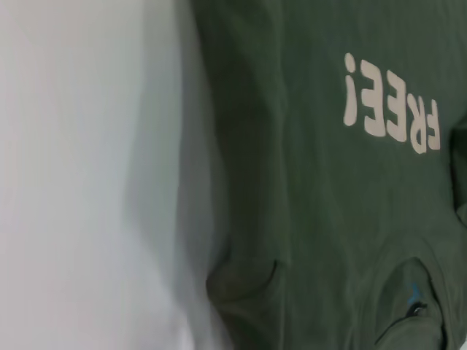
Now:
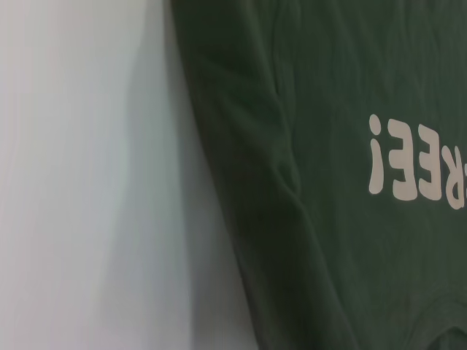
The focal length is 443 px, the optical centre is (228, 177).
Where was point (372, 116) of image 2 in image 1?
[347, 54]
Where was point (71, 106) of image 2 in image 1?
out of view
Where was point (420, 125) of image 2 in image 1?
[389, 71]
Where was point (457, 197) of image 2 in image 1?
[420, 143]
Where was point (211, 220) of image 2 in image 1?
[206, 123]
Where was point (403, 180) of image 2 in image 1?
[374, 118]
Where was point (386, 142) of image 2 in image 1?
[359, 80]
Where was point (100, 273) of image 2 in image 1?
[109, 151]
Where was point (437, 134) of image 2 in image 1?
[404, 82]
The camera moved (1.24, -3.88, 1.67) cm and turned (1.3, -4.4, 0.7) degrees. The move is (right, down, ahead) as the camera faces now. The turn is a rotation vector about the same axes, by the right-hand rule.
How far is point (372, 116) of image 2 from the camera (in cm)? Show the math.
Same point in image 1: (347, 54)
Lens distortion: small
Corrected for the turn = (347, 54) rotated by (-1.3, 4.4, -0.7) degrees = (382, 60)
Disparity in y = 60 - 116 = -56 px
Pixels from centre = 60 - 177 = -117 px
Depth = (focal length * move down - pixels from centre * move ahead) / disparity = (443 * (-3.88) - (-117) * 1.67) / (-56) = (-1718.84 - (-195.39)) / (-56) = -1523.45 / (-56) = 27.2 cm
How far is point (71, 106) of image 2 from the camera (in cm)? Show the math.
Same point in image 1: out of view, so can't triangulate
Estimated depth ~ 15.4 cm
